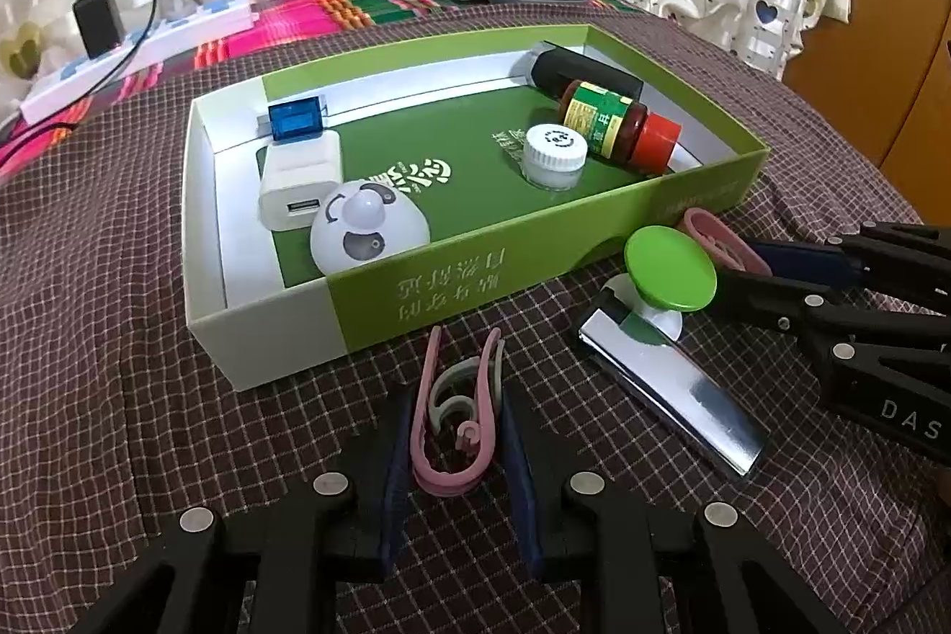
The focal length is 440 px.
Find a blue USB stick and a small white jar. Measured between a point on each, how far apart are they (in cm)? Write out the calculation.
Blue USB stick: pixel (295, 121), depth: about 16.2 cm
Small white jar: pixel (553, 154), depth: about 16.8 cm
Gap in the image plane: about 10.4 cm
Depth gap = 16.8 - 16.2 = 0.6 cm
Distance = sqrt(gap in the image plane^2 + depth gap^2) = sqrt(10.4^2 + 0.6^2) = 10.4 cm
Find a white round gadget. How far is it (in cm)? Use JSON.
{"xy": [367, 234], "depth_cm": 13.5}
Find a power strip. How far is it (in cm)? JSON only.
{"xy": [172, 39], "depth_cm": 29.6}
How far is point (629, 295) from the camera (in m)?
0.140
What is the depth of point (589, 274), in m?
0.156
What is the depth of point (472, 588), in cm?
9.3
